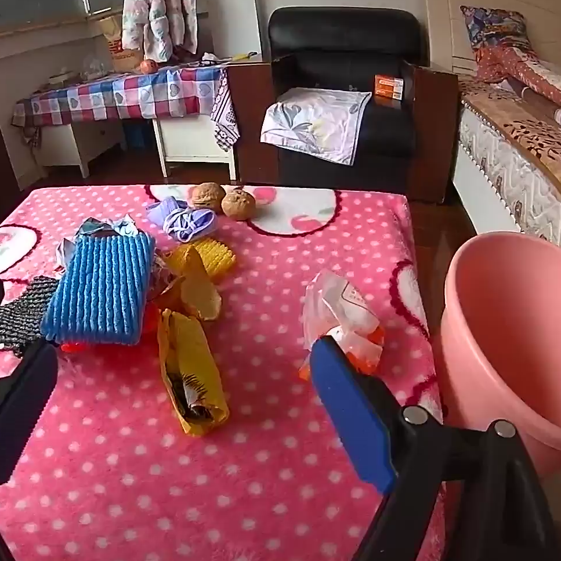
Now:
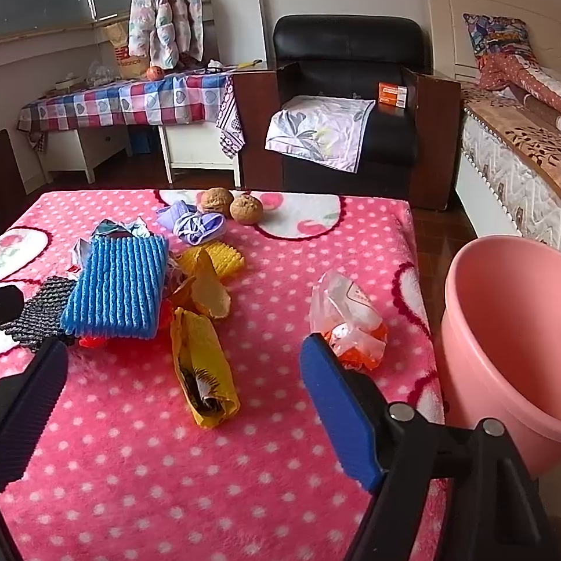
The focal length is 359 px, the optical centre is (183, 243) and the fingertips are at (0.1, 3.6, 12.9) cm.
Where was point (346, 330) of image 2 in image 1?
[341, 333]
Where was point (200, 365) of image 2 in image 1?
[188, 371]
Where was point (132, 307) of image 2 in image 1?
[114, 312]
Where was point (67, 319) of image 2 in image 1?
[47, 324]
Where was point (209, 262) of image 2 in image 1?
[199, 261]
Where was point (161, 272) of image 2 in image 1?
[146, 274]
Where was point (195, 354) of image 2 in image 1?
[183, 359]
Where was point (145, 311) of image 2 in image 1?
[128, 316]
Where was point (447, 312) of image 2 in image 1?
[446, 312]
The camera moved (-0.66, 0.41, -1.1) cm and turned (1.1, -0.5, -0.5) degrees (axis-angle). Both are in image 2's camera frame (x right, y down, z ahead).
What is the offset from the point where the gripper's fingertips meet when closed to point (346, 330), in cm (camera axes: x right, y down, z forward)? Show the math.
In image 1: (341, 333)
Lens distortion: significant, but it mostly cancels in the depth
With the camera's turn undone = (341, 333) rotated by (-1.1, 0.5, 0.5) degrees = (345, 342)
Parallax in y = 342 - 330 = 12 px
Pixels from centre = 342 - 243 = 99 px
Depth = (focal length * move down - pixels from centre * move ahead) / parallax = (359 * 0.41 - 99 * (-1.1)) / 12 = (147.19 - (-108.9)) / 12 = 256.09 / 12 = 21.3 cm
Right of the camera: about 10.6 cm
Down from the camera: about 5.7 cm
From the fingertips = (right, down, depth) - fingertips = (10.6, 5.7, 21.3) - (0.1, 3.6, 12.9) = (10.5, 2.1, 8.4) cm
Would closing now pinch that exact spot? no
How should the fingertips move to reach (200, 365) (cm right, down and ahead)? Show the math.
In image 1: (188, 371)
Lens distortion: small
With the camera's turn undone = (188, 371) rotated by (-1.1, 0.5, 0.5) degrees = (190, 379)
Parallax in y = 379 - 365 = 14 px
Pixels from centre = 379 - 243 = 136 px
Depth = (focal length * move down - pixels from centre * move ahead) / parallax = (359 * 0.41 - 136 * (-1.1)) / 14 = (147.19 - (-149.6)) / 14 = 296.79 / 14 = 21.2 cm
Right of the camera: about 1.0 cm
Down from the camera: about 7.5 cm
From the fingertips = (right, down, depth) - fingertips = (1.0, 7.5, 21.2) - (0.1, 3.6, 12.9) = (0.9, 3.9, 8.3) cm
Would closing now pinch that exact spot? no
